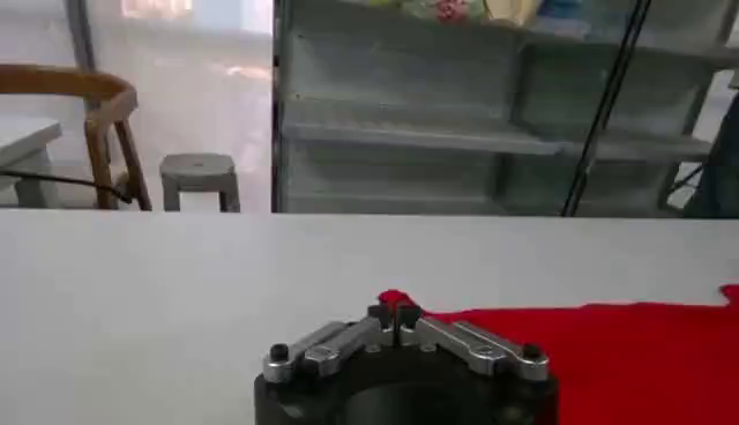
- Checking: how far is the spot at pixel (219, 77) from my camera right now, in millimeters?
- Its depth is about 1516 mm.
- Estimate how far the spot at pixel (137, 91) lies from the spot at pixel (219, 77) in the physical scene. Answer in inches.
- Straight line: 12.8 in.
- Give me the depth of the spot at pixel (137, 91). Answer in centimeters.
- It's 149.5 cm away.
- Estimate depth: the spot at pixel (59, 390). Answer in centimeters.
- That's 20.6 cm.
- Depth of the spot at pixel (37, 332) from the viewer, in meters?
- 0.239 m.
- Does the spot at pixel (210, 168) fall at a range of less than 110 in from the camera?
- yes
